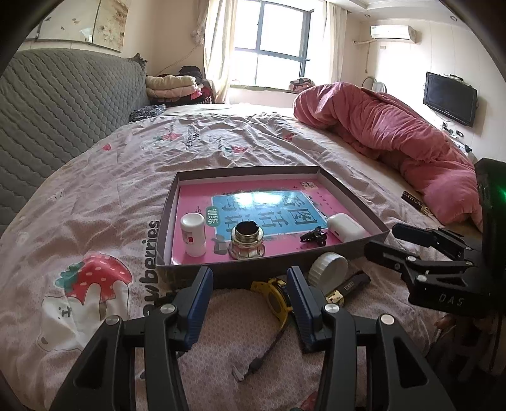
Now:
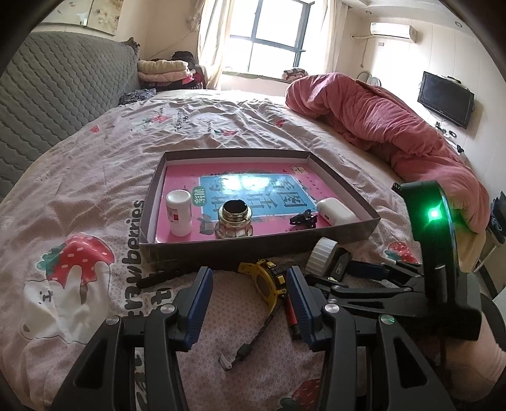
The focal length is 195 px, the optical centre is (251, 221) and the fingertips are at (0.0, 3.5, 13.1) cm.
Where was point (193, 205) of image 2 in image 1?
[207, 226]
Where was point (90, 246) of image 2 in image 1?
[108, 266]
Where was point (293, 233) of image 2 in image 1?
[303, 252]
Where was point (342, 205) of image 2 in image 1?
[351, 221]
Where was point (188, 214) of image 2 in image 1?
[202, 236]
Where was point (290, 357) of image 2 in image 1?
[299, 370]
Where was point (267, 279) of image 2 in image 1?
[278, 297]
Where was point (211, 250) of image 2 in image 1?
[225, 271]
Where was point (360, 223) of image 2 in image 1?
[370, 238]
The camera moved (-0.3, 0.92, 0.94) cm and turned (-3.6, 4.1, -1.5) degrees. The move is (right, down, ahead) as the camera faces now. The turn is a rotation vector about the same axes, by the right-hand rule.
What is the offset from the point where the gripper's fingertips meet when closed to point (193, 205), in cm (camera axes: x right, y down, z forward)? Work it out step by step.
Match in image 1: (207, 226)
Lens distortion: small
Without the rotation = (207, 226) rotated by (3.6, -4.1, 1.5) degrees = (192, 212)
Shift in y = 212 − 205 = 7 px, too small to triangulate
Depth ≈ 24.9 cm
Right of the camera ≈ -7.6 cm
Down from the camera ≈ -2.0 cm
From the fingertips = (right, down, depth) − fingertips = (-7.6, -2.0, 24.9) − (0.0, 3.5, 13.1) = (-7.6, -5.5, 11.8) cm
Between the fingers? no
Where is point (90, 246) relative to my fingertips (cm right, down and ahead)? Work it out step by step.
Match in image 1: (108, 266)
Lens distortion: too large to triangulate
Depth ≈ 16.4 cm
Right of the camera ≈ -18.3 cm
Down from the camera ≈ 2.9 cm
From the fingertips = (right, down, depth) − fingertips = (-18.3, 2.9, 16.4) − (0.0, 3.5, 13.1) = (-18.3, -0.6, 3.3) cm
Between the fingers? no
